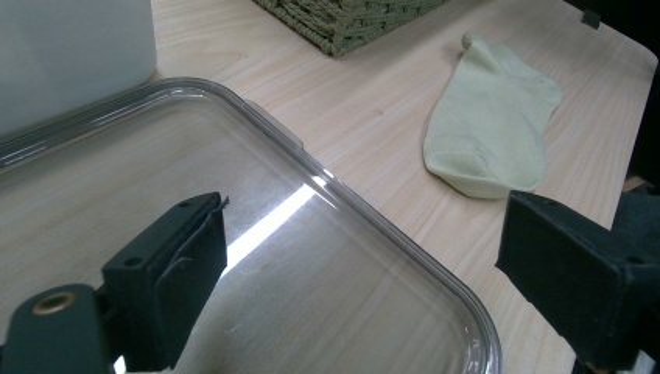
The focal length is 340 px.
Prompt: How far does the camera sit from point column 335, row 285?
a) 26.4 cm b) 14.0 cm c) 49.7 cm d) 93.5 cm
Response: b) 14.0 cm

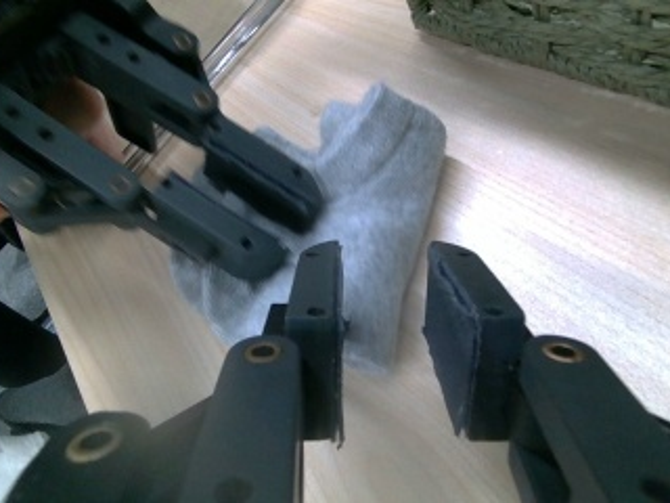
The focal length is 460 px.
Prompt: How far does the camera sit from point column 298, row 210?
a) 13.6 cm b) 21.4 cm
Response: a) 13.6 cm

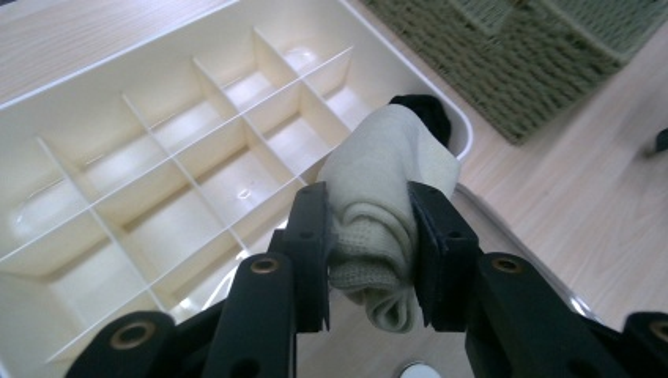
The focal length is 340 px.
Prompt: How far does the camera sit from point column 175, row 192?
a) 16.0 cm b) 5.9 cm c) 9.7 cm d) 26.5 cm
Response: d) 26.5 cm

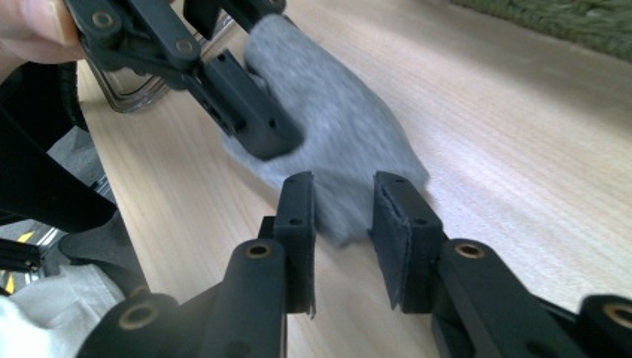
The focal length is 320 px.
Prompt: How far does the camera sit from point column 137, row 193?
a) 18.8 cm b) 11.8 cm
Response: a) 18.8 cm

